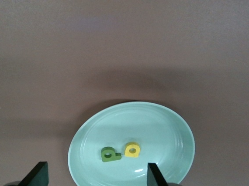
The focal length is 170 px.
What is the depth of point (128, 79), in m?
0.241
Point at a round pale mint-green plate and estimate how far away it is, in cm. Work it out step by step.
Location: (165, 130)
Opposite edges: (77, 185), (184, 120)
Size in pixels = √((184 - 77)² + (185 - 120)²) = 125 px
Real size ≈ 19.5 cm
Distance from the camera = focal length · real size / size in pixels = 170 · 19.5 / 125 = 26.5 cm
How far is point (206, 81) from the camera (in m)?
0.252
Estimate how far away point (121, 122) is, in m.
0.261
